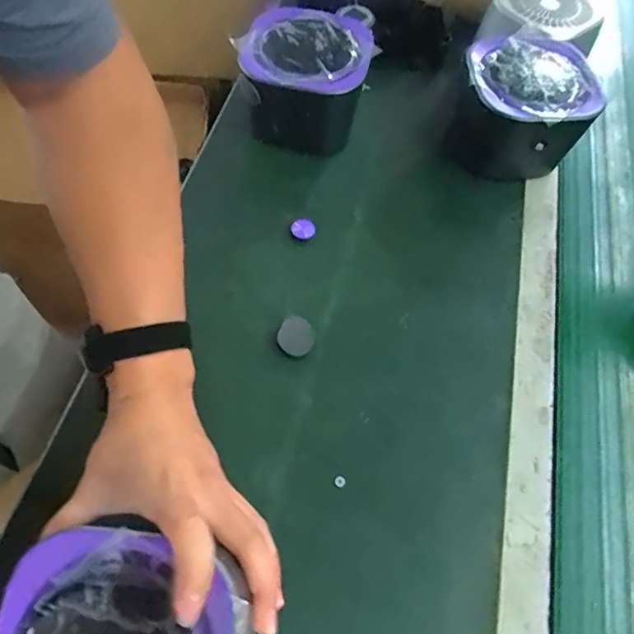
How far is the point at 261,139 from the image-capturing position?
23.62 inches

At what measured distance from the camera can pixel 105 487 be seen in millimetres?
310

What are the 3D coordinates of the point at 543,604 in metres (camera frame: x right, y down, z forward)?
(0.177, 0.225, 0.388)

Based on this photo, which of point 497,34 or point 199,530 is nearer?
point 199,530

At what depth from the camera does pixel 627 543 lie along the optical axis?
429 millimetres

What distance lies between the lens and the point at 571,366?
55.3cm

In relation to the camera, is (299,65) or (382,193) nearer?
(299,65)

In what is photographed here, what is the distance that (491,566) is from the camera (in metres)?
0.403

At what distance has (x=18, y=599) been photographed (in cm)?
28.4

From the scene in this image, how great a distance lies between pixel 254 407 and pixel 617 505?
344mm

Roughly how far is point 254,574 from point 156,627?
0.058 meters

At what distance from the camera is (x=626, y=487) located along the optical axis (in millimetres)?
452

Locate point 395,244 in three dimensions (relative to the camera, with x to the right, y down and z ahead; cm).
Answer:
(9.1, -8.5, 57.6)

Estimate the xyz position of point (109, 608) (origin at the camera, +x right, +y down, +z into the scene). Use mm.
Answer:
(-112, 158, 269)

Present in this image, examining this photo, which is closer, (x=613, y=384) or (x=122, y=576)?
(x=122, y=576)

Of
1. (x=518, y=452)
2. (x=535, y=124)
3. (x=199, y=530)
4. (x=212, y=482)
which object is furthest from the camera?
(x=535, y=124)

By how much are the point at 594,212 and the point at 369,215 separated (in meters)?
0.257

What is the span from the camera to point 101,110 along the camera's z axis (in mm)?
317

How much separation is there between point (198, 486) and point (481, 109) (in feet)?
1.565

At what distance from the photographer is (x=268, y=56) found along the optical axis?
0.538m

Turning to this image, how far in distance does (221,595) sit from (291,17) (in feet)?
1.907

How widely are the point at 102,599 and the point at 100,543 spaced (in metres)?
0.029

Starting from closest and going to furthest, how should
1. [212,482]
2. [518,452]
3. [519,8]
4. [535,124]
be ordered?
[212,482] → [518,452] → [535,124] → [519,8]
